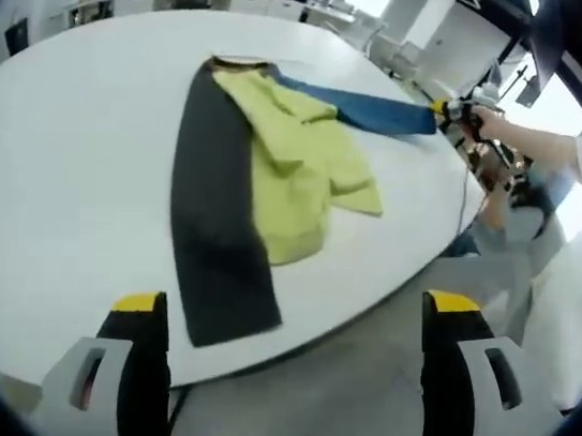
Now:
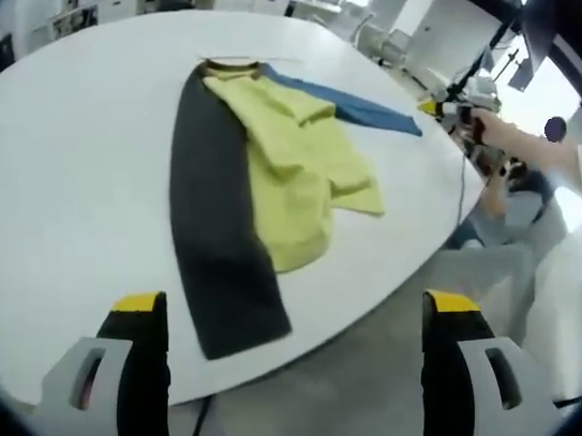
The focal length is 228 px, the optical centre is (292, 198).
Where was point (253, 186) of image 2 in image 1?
[254, 180]
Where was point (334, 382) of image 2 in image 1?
[324, 381]
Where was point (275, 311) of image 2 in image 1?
[268, 302]
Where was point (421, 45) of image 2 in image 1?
[432, 58]
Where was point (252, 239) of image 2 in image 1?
[249, 230]
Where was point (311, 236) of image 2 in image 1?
[308, 230]
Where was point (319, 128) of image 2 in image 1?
[321, 128]
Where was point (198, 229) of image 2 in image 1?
[197, 216]
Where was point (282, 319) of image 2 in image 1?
[274, 311]
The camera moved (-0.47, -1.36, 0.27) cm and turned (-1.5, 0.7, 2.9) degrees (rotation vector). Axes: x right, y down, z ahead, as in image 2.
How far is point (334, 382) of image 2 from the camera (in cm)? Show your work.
In image 1: (324, 381)
Lens distortion: too large to triangulate
Depth ≈ 18.0 cm
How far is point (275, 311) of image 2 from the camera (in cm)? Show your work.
In image 1: (268, 302)
Lens distortion: too large to triangulate
Depth ≈ 20.2 cm
